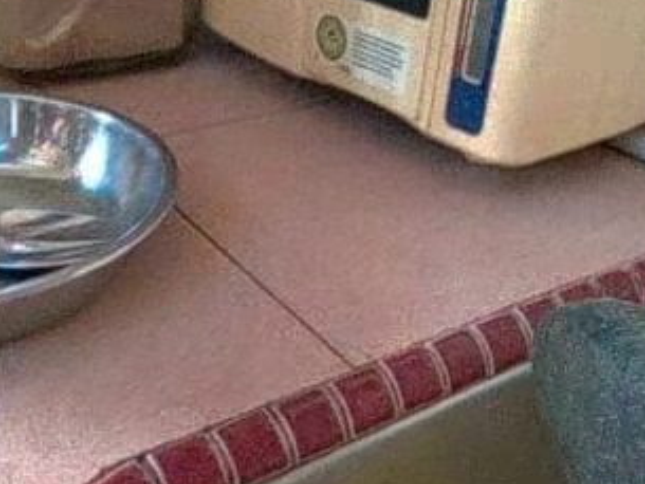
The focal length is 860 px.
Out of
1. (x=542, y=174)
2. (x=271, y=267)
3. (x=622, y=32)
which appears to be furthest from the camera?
(x=542, y=174)

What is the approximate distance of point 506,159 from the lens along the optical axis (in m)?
0.333

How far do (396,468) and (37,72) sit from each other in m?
0.286

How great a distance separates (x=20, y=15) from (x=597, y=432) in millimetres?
388

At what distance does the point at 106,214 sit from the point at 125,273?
0.080 feet

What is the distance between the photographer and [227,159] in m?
0.371

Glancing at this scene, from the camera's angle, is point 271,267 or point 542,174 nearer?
point 271,267

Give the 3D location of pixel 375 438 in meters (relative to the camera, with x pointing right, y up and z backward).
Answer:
(0.015, -0.058, -0.249)

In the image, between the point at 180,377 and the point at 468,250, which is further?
the point at 468,250

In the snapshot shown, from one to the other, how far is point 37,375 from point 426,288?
13.4 cm

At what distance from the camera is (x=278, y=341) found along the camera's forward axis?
0.868 ft

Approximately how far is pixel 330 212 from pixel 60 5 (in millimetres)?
184

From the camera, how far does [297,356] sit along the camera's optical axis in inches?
10.22

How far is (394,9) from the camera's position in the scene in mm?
347

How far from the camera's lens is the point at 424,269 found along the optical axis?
0.307m

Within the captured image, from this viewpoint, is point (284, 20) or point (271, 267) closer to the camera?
point (271, 267)

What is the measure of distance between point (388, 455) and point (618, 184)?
18.2cm

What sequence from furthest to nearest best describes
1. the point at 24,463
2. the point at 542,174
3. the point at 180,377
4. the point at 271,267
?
the point at 542,174 → the point at 271,267 → the point at 180,377 → the point at 24,463

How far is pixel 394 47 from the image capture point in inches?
13.85

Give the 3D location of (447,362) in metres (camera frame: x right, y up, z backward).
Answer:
(0.038, -0.038, -0.269)

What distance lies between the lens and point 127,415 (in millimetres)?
229

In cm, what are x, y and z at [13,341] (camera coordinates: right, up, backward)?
(-9.5, -3.0, -25.0)

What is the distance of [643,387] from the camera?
81mm
